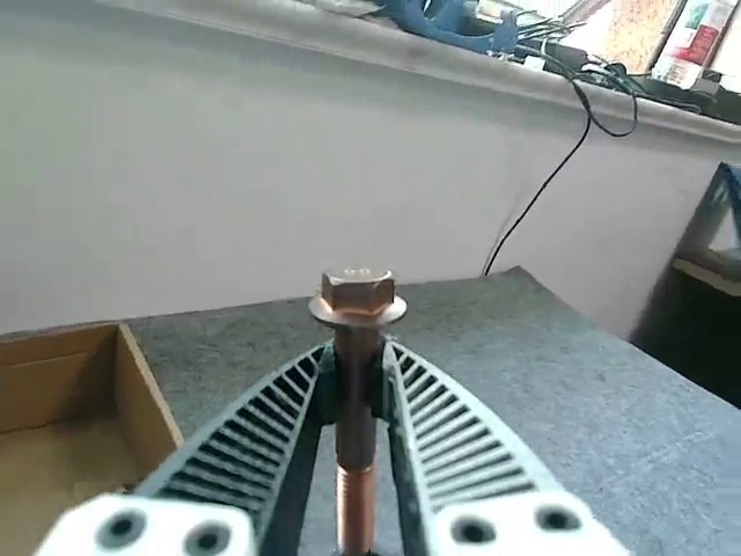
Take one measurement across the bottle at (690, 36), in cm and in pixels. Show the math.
Real size ≈ 6.6 cm
Edges: (674, 28), (712, 48)
Size in pixels = √((712 - 674)² + (48 - 28)²) = 43 px
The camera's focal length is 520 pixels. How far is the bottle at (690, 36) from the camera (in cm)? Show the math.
Distance = focal length · real size / size in pixels = 520 · 6.6 / 43 = 79.8 cm
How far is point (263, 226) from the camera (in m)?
0.461
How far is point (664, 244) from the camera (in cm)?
91.0
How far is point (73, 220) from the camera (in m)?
0.378
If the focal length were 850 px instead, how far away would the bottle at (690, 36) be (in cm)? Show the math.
Distance = focal length · real size / size in pixels = 850 · 6.6 / 43 = 130.5 cm
